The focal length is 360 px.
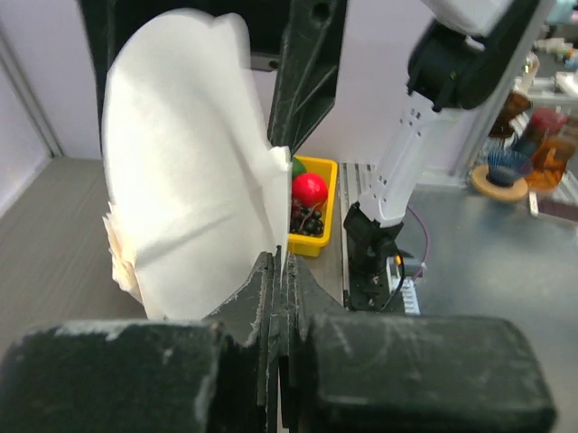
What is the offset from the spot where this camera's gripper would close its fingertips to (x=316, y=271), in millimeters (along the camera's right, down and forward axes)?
(53, 79, 509)

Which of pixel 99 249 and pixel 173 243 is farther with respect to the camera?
pixel 99 249

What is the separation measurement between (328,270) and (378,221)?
0.561 ft

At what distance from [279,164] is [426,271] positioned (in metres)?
0.592

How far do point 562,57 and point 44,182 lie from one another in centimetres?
163.4

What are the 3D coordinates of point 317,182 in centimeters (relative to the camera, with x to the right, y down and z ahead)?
(5.6, -7.3, 72.6)

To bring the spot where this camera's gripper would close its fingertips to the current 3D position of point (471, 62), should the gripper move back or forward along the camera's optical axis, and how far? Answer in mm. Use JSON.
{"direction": "forward", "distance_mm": 229}

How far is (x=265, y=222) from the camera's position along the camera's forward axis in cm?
15.6

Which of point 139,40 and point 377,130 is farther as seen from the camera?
point 377,130

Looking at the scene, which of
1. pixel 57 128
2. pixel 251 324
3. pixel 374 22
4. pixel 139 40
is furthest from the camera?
pixel 57 128

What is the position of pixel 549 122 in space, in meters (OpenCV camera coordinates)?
(0.611, -0.227, 0.825)

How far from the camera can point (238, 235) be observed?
162 millimetres

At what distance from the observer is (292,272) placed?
0.384 ft

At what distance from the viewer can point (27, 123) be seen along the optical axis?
2.680 feet

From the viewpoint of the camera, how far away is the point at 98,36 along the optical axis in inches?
6.40

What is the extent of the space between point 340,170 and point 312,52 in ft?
2.393

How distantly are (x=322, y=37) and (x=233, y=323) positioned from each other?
0.430 ft

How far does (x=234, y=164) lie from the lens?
15.8cm

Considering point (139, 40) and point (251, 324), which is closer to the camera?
point (251, 324)

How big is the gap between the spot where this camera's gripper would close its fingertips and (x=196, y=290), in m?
0.049

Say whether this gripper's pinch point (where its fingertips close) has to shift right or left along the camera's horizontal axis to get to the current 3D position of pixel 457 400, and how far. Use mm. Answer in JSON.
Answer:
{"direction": "right", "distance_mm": 18}

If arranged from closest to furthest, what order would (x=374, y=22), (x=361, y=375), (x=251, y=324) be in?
1. (x=361, y=375)
2. (x=251, y=324)
3. (x=374, y=22)

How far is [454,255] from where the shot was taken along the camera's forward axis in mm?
698

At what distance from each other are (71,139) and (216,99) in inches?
35.48

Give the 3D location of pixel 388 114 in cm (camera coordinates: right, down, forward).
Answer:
(22.1, -23.3, 79.0)

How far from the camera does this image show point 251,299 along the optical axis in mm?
93

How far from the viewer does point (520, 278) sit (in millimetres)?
664
